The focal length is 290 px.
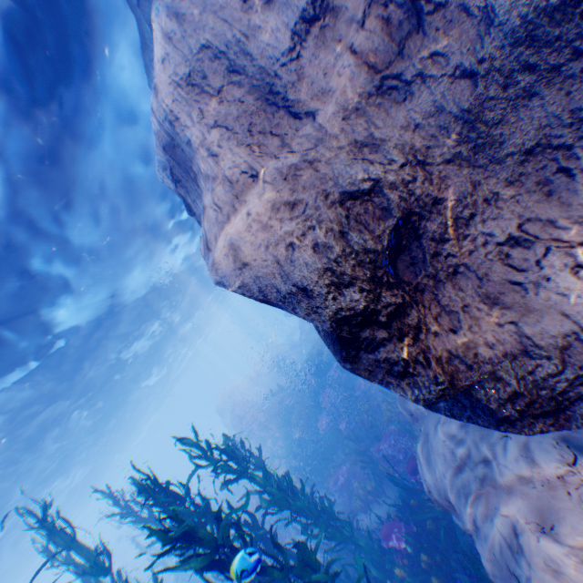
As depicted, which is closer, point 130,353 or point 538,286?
point 538,286

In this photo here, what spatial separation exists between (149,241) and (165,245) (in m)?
1.67

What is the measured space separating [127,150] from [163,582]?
3530cm

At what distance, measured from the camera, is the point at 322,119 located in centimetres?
333

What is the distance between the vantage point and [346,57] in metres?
3.29

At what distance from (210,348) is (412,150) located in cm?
7395

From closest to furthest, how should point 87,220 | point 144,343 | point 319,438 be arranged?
point 87,220 < point 319,438 < point 144,343

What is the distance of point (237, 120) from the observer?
371 centimetres

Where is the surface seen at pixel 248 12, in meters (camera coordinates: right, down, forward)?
(-0.59, -3.80, 3.96)

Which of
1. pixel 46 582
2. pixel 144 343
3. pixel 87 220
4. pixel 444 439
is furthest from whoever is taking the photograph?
pixel 46 582

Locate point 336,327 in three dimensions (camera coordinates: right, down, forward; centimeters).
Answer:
(40, 32, 260)

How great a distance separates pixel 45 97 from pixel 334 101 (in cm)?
638

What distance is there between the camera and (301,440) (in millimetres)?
16484

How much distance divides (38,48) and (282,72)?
17.0ft

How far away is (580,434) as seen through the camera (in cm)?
305

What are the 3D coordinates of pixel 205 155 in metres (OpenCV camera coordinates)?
(-1.12, -1.78, 3.80)

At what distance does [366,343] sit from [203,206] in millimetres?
2771

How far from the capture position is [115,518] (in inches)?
869

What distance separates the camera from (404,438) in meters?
9.80

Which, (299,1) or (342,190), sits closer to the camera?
(342,190)

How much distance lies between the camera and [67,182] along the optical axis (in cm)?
764

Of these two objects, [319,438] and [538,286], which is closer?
[538,286]

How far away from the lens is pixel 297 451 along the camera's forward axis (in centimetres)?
1673
